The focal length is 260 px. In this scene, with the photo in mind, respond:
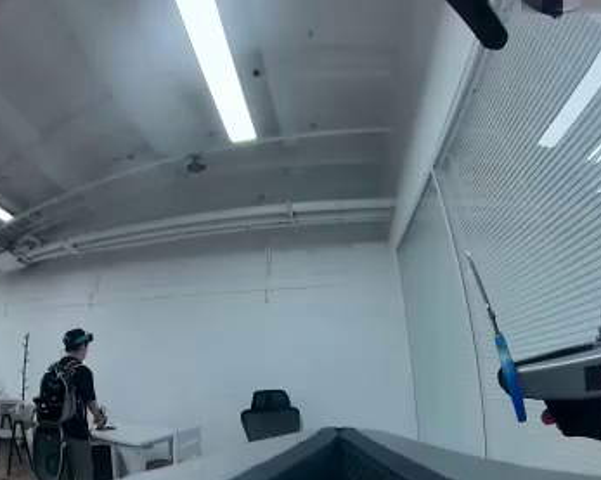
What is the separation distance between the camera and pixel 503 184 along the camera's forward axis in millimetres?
874

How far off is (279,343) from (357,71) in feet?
8.689

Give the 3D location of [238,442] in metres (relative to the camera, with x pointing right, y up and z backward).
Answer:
(-0.665, -1.896, -2.013)

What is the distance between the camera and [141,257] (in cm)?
332.3

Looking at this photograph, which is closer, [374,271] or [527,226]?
[527,226]

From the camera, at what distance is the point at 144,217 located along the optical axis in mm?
3352

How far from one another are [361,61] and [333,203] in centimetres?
130.7

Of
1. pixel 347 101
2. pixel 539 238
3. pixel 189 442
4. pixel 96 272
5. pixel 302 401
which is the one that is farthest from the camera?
pixel 96 272

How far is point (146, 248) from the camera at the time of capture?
3.378 m

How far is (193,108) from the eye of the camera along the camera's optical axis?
263.4 centimetres

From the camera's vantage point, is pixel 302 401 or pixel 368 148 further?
pixel 368 148

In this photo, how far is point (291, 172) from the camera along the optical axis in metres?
3.178

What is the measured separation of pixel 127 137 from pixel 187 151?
0.764 m

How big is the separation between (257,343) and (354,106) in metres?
2.626

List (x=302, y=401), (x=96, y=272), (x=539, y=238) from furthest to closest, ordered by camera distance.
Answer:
1. (x=96, y=272)
2. (x=302, y=401)
3. (x=539, y=238)

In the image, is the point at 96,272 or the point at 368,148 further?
the point at 96,272

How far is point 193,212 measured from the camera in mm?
3239

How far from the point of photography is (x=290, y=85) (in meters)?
2.452

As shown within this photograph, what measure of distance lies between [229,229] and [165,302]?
119.6 centimetres

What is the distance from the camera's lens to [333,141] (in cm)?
289.9

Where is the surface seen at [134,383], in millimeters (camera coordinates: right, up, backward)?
(-1954, -1518, -2455)

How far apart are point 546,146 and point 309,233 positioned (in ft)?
8.453

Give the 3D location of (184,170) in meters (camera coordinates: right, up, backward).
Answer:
(-1.390, 0.862, -3.126)
